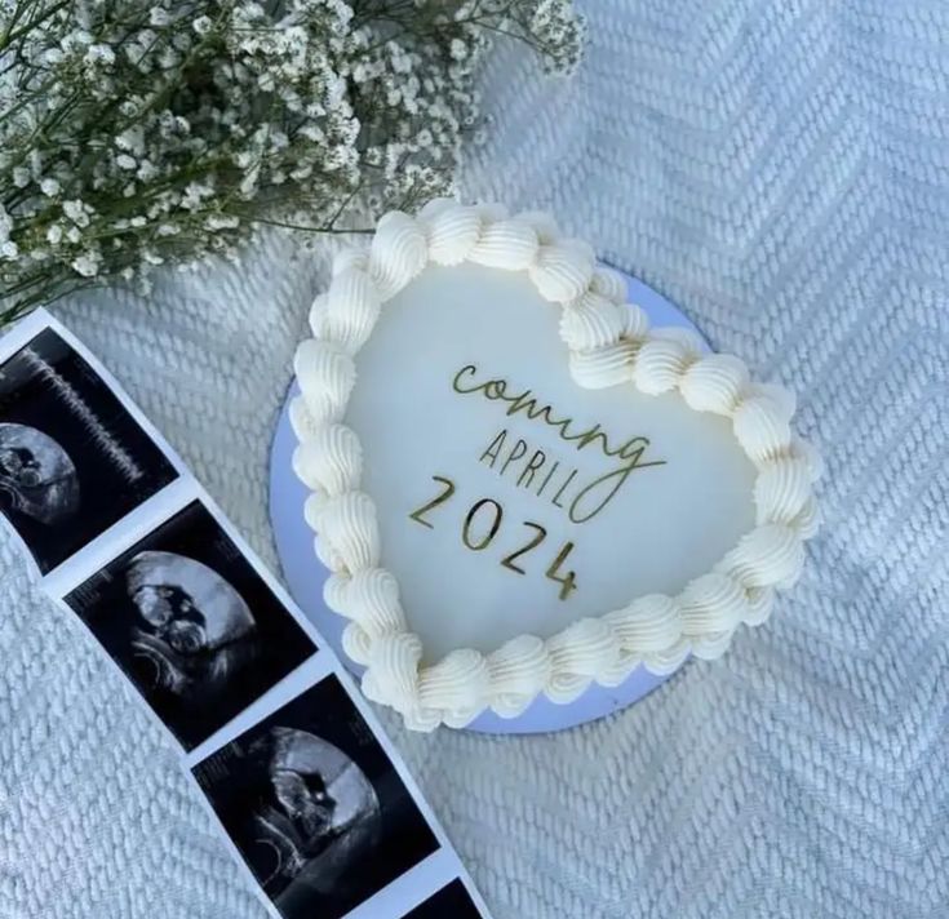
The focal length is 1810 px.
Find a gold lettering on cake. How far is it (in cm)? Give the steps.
Location: (537, 460)
Edge pixels: (452, 387), (620, 488)
Apparent size = sqrt((620 - 452)^2 + (488 - 387)^2) = 196 px
Physical size ≈ 9.7 cm
Distance = focal length * physical size / apparent size = 1810 * 9.7 / 196 = 89.6 cm
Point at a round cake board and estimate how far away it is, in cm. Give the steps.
Location: (332, 624)
Edge pixels: (270, 504), (669, 674)
Apparent size = sqrt((669 - 270)^2 + (674 - 504)^2) = 434 px
Physical size ≈ 23.8 cm
Distance = focal length * physical size / apparent size = 1810 * 23.8 / 434 = 99.3 cm
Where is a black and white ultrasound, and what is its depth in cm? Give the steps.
Location: (193, 625)
Edge pixels: (125, 553), (255, 697)
Apparent size = sqrt((255 - 125)^2 + (697 - 553)^2) = 194 px
Physical size ≈ 10.5 cm
Distance = focal length * physical size / apparent size = 1810 * 10.5 / 194 = 98.0 cm
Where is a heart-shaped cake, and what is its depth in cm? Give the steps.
Location: (531, 471)
Edge pixels: (314, 305), (736, 626)
Apparent size = sqrt((736 - 314)^2 + (626 - 305)^2) = 530 px
Physical size ≈ 26.2 cm
Distance = focal length * physical size / apparent size = 1810 * 26.2 / 530 = 89.5 cm
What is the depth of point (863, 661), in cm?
102.4
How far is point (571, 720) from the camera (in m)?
0.971
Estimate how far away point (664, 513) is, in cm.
89.1
